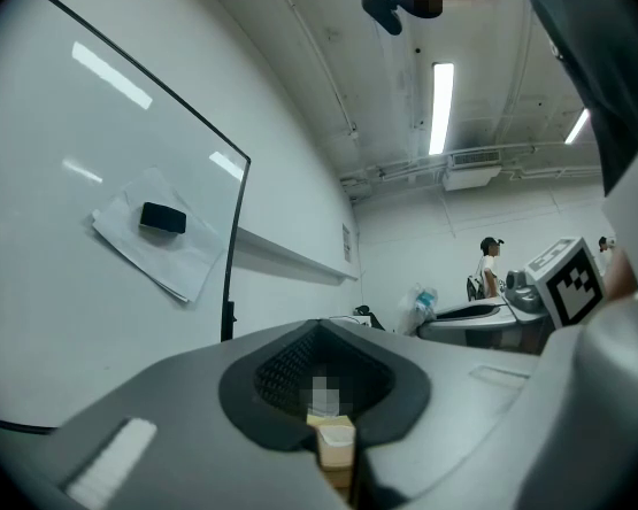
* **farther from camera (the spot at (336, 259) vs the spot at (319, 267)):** the spot at (336, 259)
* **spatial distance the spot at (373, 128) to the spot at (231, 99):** 204 centimetres
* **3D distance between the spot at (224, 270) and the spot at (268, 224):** 54 centimetres
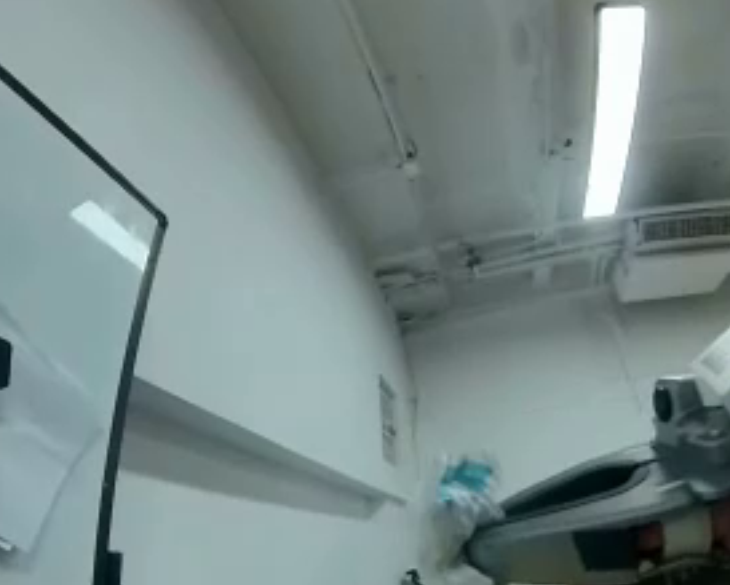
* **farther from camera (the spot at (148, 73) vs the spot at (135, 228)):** the spot at (148, 73)
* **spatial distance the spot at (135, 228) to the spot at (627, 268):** 331 centimetres
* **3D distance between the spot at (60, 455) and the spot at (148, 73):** 112 centimetres
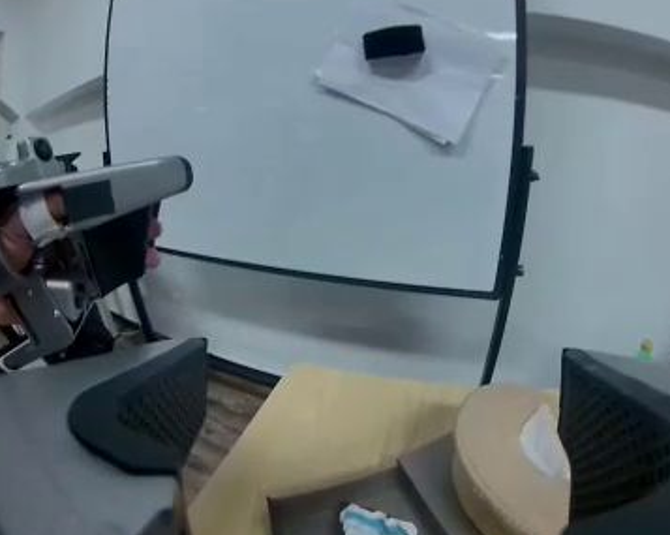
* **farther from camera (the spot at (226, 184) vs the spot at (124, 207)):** the spot at (226, 184)
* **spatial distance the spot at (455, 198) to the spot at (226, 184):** 55 centimetres
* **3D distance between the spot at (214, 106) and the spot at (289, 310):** 83 centimetres
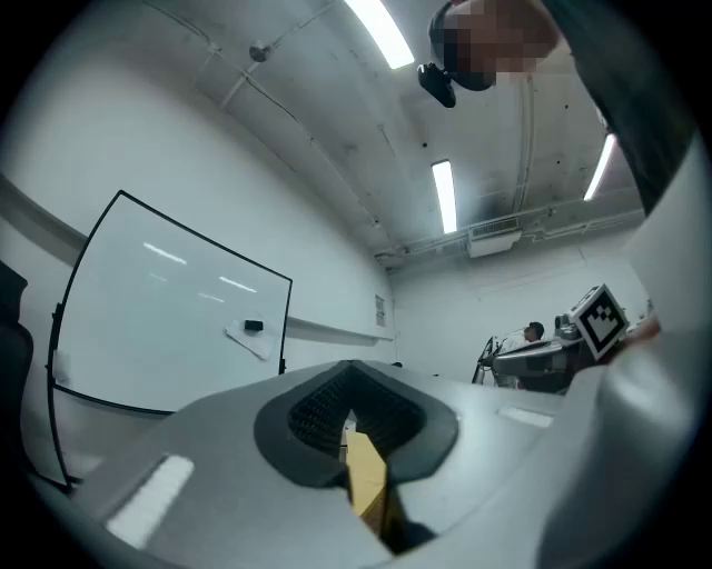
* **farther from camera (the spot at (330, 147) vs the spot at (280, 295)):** the spot at (330, 147)
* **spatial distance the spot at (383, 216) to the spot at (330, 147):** 141 centimetres
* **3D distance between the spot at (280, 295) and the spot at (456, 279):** 345 centimetres
